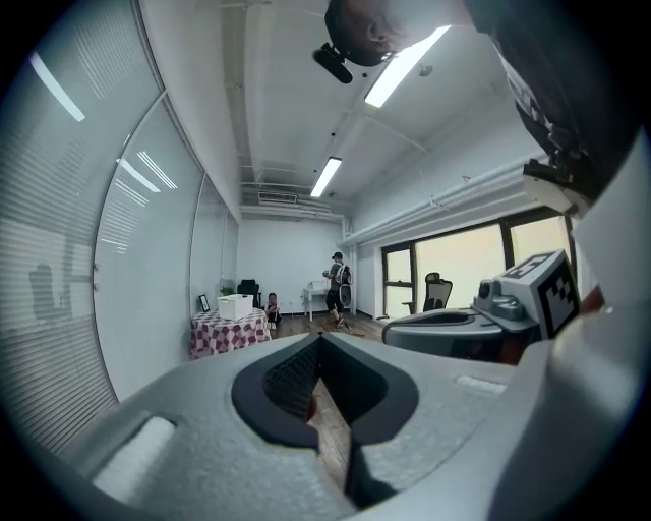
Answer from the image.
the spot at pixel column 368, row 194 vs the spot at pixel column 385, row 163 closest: The spot at pixel column 385, row 163.
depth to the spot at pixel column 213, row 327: 1.14 m.
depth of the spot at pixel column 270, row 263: 3.81 m.
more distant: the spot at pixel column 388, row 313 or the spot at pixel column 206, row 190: The spot at pixel column 388, row 313.
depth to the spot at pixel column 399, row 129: 1.81 m.
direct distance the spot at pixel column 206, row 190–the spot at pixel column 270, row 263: 2.43 m.
